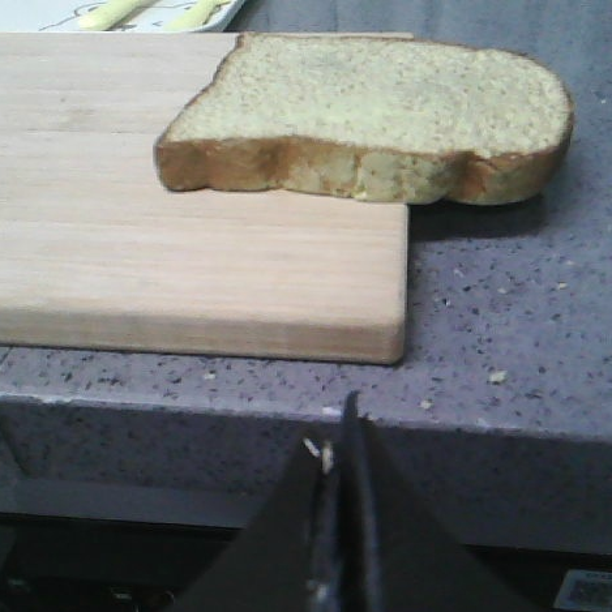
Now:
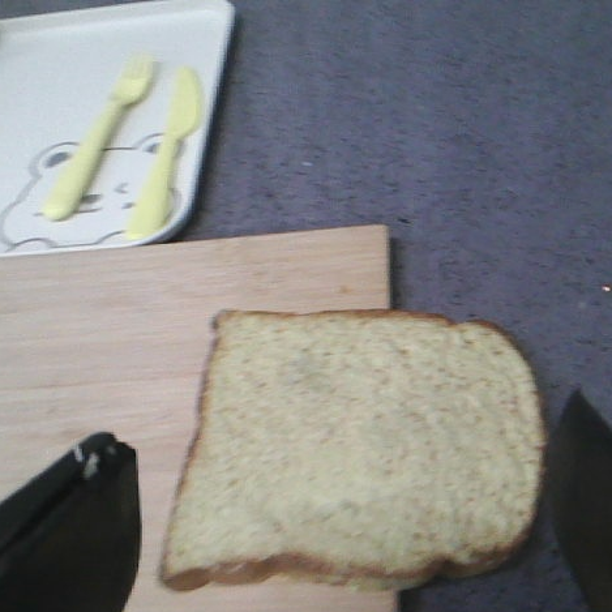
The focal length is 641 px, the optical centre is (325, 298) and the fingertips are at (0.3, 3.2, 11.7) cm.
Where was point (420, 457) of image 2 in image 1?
[443, 103]
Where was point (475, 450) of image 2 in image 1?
[499, 106]
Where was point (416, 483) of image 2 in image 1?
[438, 114]
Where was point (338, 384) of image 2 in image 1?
[360, 68]
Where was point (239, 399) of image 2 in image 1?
[258, 71]
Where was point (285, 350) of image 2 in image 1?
[308, 52]
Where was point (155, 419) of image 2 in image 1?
[166, 109]
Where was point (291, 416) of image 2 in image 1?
[310, 80]
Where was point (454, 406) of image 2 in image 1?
[478, 85]
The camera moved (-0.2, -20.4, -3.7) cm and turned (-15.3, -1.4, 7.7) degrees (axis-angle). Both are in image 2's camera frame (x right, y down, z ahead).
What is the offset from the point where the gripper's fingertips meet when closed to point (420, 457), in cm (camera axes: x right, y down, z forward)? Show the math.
Match in image 1: (443, 103)
Lens distortion: small
Corrected for the turn = (443, 103) rotated by (15.3, 1.4, -7.7) degrees = (433, -125)
Shift in y = -125 − 457 = -582 px
Pixels from centre = -125 − 298 = -423 px
Depth = (focal length × move down − pixels from centre × move ahead) ÷ shift = (641 × (-20.4) − (-423) × (-3.7)) ÷ (-582) = (-13076.4 − 1565.1) ÷ (-582) = -14641.5 ÷ (-582) = 25.2 cm
Right of the camera = (x − centre x) × depth ÷ focal length = (420 − 325) × 25.2 ÷ 641 = 3.7 cm
Down from the camera = (y − centre y) × depth ÷ focal length = (457 − 298) × 25.2 ÷ 641 = 6.3 cm
Offset = (right, down, depth) − fingertips = (3.7, 6.3, 25.2) − (0.3, 3.2, 11.7) = (3.4, 3.1, 13.5) cm
Between the fingers? no
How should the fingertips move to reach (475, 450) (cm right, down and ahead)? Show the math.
Match in image 1: (499, 106)
Lens distortion: small
Corrected for the turn = (499, 106) rotated by (15.3, 1.4, -7.7) degrees = (497, -131)
Shift in y = -131 − 450 = -581 px
Pixels from centre = -131 − 298 = -429 px
Depth = (focal length × move down − pixels from centre × move ahead) ÷ shift = (641 × (-20.4) − (-429) × (-3.7)) ÷ (-581) = (-13076.4 − 1587.3) ÷ (-581) = -14663.7 ÷ (-581) = 25.2 cm
Right of the camera = (x − centre x) × depth ÷ focal length = (475 − 325) × 25.2 ÷ 641 = 5.9 cm
Down from the camera = (y − centre y) × depth ÷ focal length = (450 − 298) × 25.2 ÷ 641 = 6.0 cm
Offset = (right, down, depth) − fingertips = (5.9, 6.0, 25.2) − (0.3, 3.2, 11.7) = (5.6, 2.8, 13.5) cm
Between the fingers? no
